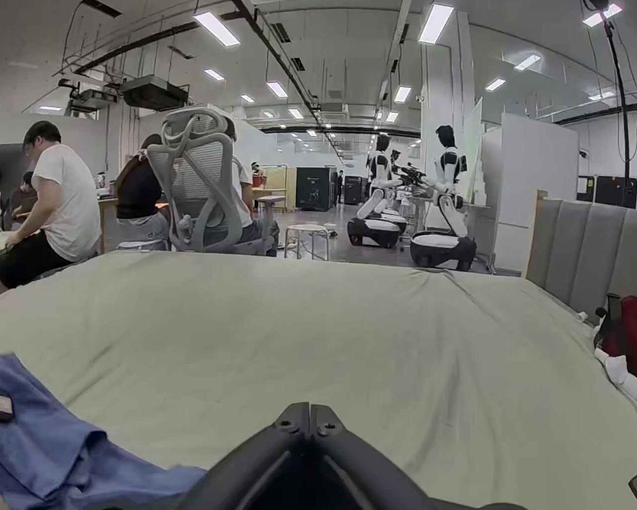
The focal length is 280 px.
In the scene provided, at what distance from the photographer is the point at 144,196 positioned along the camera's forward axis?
5.106ft

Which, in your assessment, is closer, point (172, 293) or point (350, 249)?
point (172, 293)

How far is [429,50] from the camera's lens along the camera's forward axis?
15.742ft

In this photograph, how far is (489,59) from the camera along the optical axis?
498.5cm

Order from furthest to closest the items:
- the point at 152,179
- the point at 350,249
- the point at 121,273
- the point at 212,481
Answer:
1. the point at 350,249
2. the point at 152,179
3. the point at 121,273
4. the point at 212,481

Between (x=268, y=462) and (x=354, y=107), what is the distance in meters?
8.746

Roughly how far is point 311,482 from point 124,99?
25.981ft

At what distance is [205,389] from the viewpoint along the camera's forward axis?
0.367 meters

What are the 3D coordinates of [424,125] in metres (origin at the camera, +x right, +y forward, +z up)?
(2.173, 5.300, 2.725)

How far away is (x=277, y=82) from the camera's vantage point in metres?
6.665

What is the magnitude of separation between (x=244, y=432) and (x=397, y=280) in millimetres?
735

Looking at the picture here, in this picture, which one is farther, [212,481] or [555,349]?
[555,349]

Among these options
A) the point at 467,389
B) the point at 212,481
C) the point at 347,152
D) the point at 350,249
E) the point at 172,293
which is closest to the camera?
the point at 212,481

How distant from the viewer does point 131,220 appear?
5.025 ft

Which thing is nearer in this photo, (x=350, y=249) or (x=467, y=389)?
(x=467, y=389)

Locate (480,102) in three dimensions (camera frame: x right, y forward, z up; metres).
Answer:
(1.997, 2.860, 1.931)

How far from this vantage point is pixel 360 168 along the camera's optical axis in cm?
744.6

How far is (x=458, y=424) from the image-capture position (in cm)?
30.7

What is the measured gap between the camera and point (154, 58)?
5.387 meters

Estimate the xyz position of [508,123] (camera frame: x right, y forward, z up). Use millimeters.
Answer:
(1980, 2364, 1426)

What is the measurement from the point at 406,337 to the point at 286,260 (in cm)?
65.9

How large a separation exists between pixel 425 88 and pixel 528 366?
6298 millimetres

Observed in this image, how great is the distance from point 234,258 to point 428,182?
2243 mm
